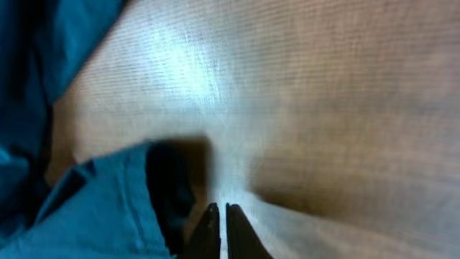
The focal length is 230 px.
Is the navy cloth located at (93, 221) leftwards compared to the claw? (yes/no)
yes
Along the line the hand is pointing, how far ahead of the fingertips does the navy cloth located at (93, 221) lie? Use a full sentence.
The approach depth from the fingertips to the navy cloth located at (93, 221) is about 1.3 centimetres.
